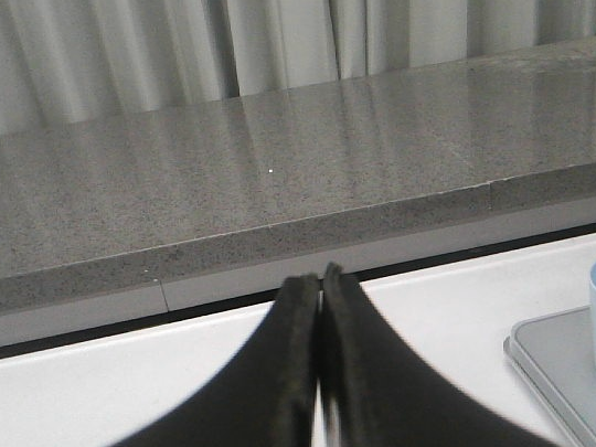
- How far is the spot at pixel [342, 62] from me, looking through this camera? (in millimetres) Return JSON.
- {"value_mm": 1151}
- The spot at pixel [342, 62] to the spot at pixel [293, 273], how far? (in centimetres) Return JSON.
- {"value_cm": 68.1}
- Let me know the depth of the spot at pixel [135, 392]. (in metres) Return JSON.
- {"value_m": 0.524}
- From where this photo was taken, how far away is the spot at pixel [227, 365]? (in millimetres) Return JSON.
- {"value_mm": 81}
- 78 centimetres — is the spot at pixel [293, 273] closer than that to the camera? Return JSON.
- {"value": true}
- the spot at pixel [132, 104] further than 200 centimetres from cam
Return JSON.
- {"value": false}
